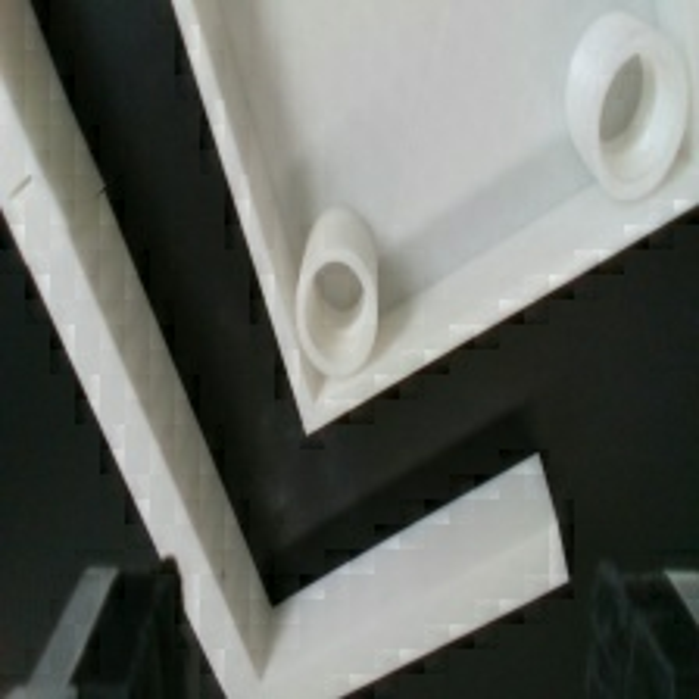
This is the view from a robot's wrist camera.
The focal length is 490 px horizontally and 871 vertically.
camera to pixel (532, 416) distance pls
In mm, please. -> Its depth is about 234 millimeters.
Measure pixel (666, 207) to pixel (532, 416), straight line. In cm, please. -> ~7.9 centimeters
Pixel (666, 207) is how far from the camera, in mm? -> Roughly 177 millimeters.
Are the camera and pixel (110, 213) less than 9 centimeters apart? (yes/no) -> no
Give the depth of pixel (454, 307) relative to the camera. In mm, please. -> Roughly 202 millimeters from the viewpoint.
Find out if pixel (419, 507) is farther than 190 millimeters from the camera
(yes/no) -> yes
